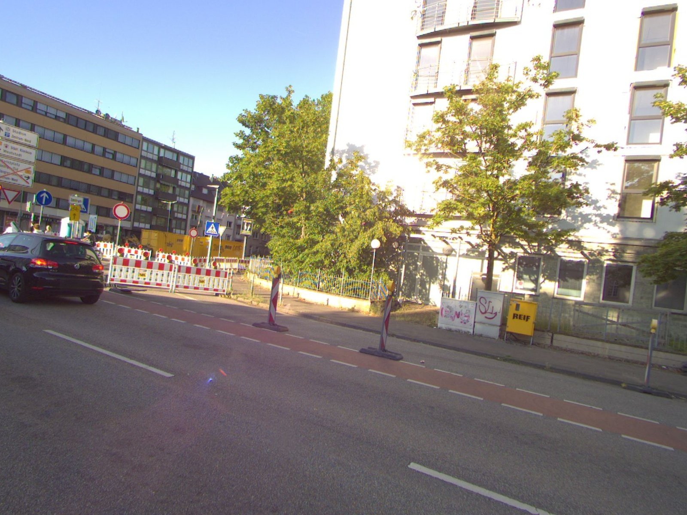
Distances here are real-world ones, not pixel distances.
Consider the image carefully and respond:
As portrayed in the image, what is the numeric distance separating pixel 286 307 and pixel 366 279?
3763 millimetres

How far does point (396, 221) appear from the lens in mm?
20070

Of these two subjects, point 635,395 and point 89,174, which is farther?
point 89,174

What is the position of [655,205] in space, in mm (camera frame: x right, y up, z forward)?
(11657, 1860, 16697)

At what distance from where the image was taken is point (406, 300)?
67.2 ft

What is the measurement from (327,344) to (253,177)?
11.7m

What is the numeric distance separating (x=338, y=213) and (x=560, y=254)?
9.25 meters

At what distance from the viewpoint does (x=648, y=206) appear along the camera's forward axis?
63.5ft

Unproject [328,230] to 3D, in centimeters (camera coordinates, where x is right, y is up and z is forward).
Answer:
(-66, 115, 1871)

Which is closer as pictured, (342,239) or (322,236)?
(342,239)

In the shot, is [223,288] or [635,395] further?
[223,288]

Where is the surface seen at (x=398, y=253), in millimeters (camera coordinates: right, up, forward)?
(2639, 185, 20809)

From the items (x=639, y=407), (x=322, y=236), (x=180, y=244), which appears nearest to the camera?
(x=639, y=407)

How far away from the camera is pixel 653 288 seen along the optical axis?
1654 cm

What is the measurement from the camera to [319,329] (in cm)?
1133

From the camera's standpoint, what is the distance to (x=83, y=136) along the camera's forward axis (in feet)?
192

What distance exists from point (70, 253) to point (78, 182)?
59.5 m

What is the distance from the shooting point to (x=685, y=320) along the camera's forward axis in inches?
634

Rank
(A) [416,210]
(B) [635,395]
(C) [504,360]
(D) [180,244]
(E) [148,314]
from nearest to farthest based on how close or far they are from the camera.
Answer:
1. (B) [635,395]
2. (E) [148,314]
3. (C) [504,360]
4. (A) [416,210]
5. (D) [180,244]

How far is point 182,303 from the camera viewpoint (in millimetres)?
12775

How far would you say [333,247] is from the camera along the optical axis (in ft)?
56.7

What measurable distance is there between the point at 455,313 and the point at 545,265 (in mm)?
6493

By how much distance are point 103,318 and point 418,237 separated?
13.1 metres
